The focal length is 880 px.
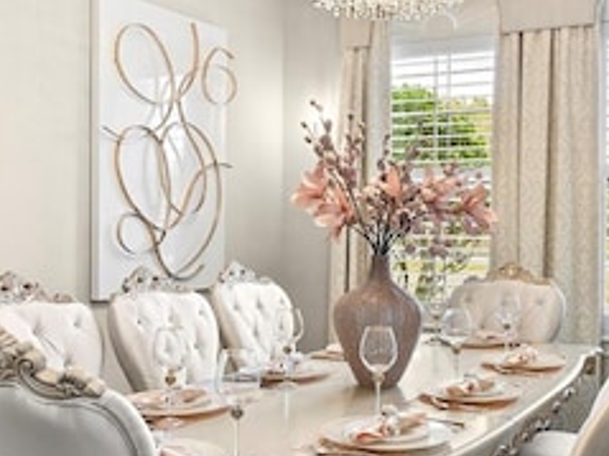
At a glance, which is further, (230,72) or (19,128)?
(230,72)

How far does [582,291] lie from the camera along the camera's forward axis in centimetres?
441

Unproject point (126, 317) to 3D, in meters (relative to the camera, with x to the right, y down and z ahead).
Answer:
(-0.60, 0.30, 3.00)

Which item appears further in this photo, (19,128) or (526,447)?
(19,128)

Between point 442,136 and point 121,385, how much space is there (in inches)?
86.5

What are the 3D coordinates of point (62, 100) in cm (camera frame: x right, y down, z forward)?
(-105, -56, 391)

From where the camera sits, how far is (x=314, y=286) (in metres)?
5.32

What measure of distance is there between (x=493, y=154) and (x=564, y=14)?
0.81 meters

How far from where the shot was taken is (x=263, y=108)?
17.2 ft

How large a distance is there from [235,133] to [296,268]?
93 cm

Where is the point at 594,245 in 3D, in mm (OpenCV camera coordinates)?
(1505, 92, 4432)

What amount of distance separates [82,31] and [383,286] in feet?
6.81

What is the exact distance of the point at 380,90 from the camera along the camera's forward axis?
502cm

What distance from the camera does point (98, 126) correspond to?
4040 millimetres

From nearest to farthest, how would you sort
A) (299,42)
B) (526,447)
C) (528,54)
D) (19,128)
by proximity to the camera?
(526,447) < (19,128) < (528,54) < (299,42)

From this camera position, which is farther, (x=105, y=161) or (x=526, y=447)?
(x=105, y=161)

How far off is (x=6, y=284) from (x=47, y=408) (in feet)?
5.53

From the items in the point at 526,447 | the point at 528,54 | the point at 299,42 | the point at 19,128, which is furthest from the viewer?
the point at 299,42

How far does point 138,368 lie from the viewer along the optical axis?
2.96 meters

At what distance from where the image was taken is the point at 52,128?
3.86 metres

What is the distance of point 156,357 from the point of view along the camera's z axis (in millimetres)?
2950

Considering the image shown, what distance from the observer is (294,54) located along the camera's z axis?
17.9 ft

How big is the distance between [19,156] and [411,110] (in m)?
2.24
